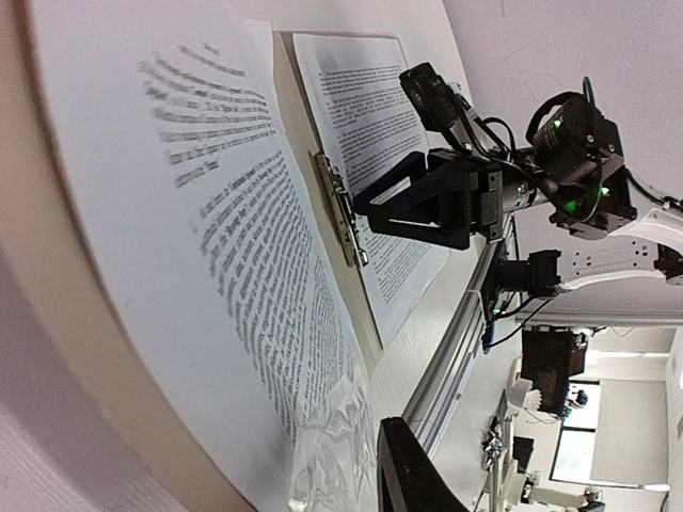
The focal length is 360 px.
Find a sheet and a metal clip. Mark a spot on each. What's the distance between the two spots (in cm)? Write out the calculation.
Sheet: at (186, 186), depth ≈ 19.4 cm
Metal clip: at (339, 203), depth ≈ 29.8 cm
Difference across the image ≈ 9.0 cm
Depth difference = 29.8 - 19.4 = 10.4 cm
Straight-line distance = sqrt(difference across the image^2 + depth difference^2) = sqrt(9.0^2 + 10.4^2) = 13.8 cm
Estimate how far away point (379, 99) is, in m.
0.370
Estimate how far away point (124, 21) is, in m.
0.153
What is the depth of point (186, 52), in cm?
18.9
